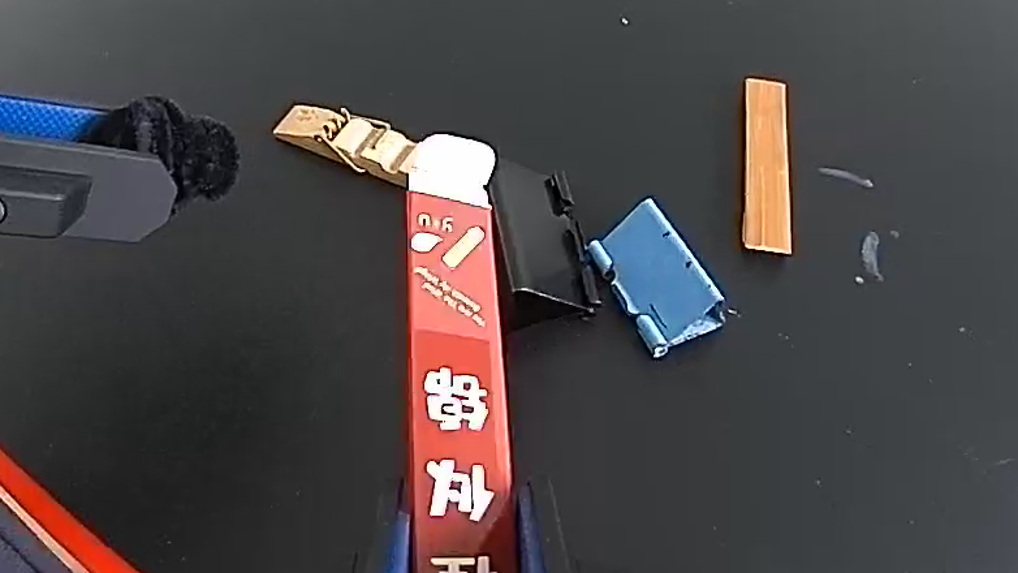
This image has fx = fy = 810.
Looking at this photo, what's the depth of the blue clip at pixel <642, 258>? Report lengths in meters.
about 0.18 meters
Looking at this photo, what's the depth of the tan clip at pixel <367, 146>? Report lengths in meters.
about 0.21 meters
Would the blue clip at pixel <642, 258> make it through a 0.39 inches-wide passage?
no
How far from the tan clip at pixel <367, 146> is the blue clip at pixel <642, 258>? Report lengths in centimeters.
about 8 centimeters
